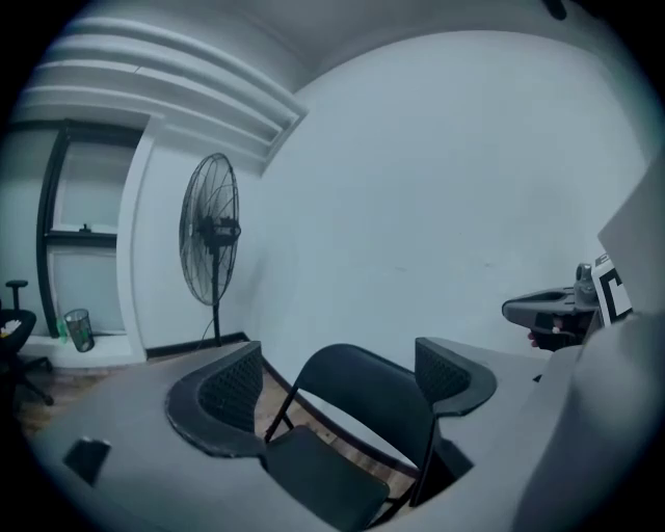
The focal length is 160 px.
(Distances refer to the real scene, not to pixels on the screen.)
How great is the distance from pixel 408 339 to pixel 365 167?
27.42 inches

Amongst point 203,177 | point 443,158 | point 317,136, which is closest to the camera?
point 443,158

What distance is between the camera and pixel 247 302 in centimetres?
128.1

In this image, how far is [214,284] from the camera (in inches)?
30.27

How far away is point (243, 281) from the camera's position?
1.284m

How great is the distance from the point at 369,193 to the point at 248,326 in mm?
1433

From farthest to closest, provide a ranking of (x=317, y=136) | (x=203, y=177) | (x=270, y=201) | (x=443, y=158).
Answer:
(x=270, y=201) → (x=317, y=136) → (x=203, y=177) → (x=443, y=158)

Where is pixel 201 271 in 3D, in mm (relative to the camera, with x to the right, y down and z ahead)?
(-729, 25, 700)

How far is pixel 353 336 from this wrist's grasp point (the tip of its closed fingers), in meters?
0.567

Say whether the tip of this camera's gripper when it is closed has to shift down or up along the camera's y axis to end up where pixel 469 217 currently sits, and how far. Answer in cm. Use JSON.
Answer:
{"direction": "up", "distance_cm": 20.3}

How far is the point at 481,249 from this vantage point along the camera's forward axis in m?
0.362

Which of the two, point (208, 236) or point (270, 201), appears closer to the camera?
point (208, 236)

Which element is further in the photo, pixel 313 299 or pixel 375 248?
pixel 313 299

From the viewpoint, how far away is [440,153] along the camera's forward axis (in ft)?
1.377

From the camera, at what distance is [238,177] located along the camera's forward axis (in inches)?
42.95

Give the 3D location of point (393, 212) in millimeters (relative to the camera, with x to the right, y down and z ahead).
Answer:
(207, -198, 535)

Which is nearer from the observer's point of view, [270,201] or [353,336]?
[353,336]

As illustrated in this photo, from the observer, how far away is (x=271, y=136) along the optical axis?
1.146m

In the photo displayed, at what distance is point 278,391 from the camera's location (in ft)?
2.982

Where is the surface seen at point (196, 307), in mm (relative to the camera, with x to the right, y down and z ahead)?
(-1114, 322, 1004)

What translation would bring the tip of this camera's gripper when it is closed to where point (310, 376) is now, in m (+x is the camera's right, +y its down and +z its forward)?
(-0.085, 0.275, 0.304)

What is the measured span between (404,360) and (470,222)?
0.502m

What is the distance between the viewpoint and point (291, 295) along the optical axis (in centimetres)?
88.1

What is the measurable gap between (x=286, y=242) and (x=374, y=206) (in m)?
0.574

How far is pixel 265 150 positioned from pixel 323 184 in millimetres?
984

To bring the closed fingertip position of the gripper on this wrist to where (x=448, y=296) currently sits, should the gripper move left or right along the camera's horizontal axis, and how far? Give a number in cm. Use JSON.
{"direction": "right", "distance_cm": 33.5}

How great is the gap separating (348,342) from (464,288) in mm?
485
